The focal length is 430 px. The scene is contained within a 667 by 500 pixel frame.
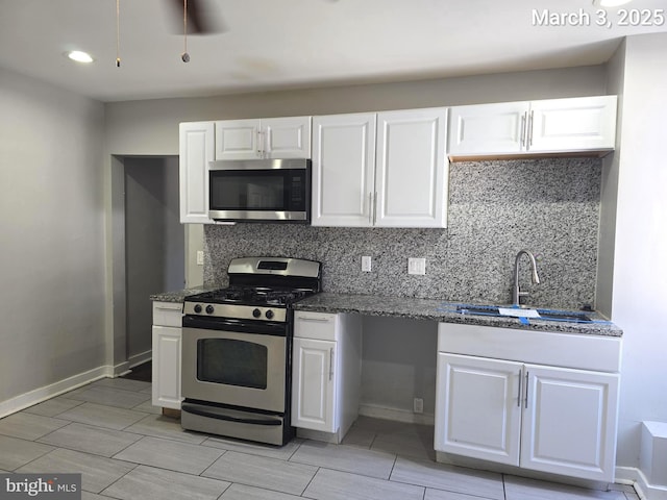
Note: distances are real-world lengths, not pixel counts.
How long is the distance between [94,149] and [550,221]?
12.4 ft

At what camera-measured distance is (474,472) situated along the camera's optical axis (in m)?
2.53

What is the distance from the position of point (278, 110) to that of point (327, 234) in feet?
3.51

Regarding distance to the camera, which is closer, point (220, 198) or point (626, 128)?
point (626, 128)

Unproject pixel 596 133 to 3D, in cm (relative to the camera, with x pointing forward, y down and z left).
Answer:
(246, -66, -149)

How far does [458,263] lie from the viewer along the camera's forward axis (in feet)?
10.1

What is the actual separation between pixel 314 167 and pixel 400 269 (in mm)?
970

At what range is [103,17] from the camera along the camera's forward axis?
2279mm

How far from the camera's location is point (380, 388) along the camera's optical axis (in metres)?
3.30

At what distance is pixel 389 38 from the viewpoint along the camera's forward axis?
2449 mm

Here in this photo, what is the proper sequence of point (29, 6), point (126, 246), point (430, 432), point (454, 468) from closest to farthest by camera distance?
point (29, 6) < point (454, 468) < point (430, 432) < point (126, 246)

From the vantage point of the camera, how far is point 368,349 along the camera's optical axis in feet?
10.9

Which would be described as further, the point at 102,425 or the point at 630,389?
the point at 102,425

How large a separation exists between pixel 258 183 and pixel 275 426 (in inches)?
63.8

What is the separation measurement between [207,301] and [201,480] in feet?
3.43

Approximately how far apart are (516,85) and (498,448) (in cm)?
229

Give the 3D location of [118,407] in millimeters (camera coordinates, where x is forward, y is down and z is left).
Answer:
(3354, 1221, 1664)

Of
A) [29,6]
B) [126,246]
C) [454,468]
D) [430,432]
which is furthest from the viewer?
[126,246]

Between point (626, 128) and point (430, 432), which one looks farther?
point (430, 432)

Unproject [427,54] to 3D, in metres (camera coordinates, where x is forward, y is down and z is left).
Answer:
(2.66, -1.20, -0.58)

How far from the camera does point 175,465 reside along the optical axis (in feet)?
8.34

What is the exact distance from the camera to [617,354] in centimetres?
223

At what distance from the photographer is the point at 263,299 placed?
2838mm
